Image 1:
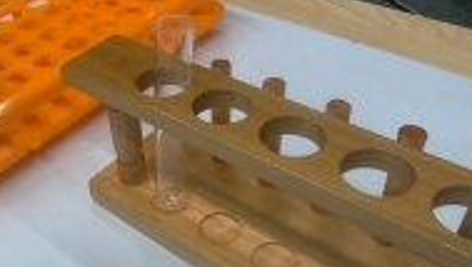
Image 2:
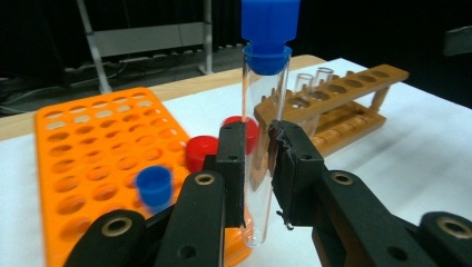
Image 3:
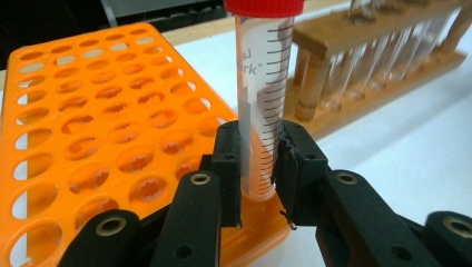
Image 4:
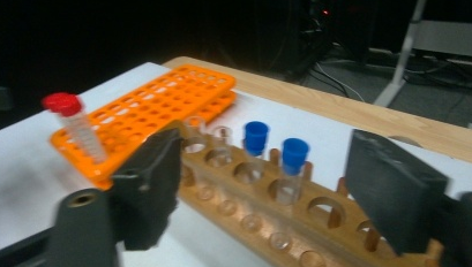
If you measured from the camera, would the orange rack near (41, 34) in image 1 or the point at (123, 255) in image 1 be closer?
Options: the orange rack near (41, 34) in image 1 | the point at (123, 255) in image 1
the point at (123, 255) in image 1
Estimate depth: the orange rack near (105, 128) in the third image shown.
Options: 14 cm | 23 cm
14 cm
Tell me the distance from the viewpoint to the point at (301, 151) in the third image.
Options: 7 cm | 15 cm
7 cm
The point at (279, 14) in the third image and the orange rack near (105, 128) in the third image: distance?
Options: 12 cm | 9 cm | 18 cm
12 cm
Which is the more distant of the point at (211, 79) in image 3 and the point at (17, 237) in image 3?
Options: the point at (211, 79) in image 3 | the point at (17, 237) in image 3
the point at (211, 79) in image 3
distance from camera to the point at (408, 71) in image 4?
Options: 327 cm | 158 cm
158 cm
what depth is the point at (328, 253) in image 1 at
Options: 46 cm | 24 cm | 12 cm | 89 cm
24 cm
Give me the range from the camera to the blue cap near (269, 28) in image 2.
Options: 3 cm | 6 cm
6 cm
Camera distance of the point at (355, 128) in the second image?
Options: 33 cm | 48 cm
33 cm
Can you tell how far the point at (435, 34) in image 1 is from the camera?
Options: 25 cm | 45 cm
45 cm
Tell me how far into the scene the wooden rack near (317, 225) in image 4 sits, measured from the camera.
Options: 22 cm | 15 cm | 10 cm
15 cm
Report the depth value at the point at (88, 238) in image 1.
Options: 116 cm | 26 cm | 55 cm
26 cm
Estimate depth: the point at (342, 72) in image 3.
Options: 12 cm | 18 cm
18 cm
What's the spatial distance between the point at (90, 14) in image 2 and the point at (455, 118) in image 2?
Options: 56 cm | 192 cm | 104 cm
192 cm
